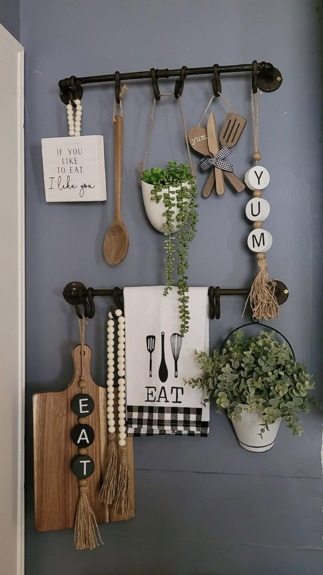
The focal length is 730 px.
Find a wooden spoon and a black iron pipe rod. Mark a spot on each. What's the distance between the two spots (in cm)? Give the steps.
Wooden spoon: pixel (117, 226), depth ≈ 146.5 cm
Black iron pipe rod: pixel (167, 74), depth ≈ 142.2 cm
Gap in the image plane ≈ 30.7 cm
Depth gap = 146.5 - 142.2 = 4.3 cm
Distance = sqrt(gap in the image plane^2 + depth gap^2) = sqrt(30.7^2 + 4.3^2) = 31.0 cm
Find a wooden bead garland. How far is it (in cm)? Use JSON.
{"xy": [84, 462], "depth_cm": 143.0}
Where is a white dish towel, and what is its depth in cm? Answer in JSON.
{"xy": [166, 366], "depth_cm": 141.7}
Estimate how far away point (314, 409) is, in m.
1.420
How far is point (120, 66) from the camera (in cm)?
148.7
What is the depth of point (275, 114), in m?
1.437
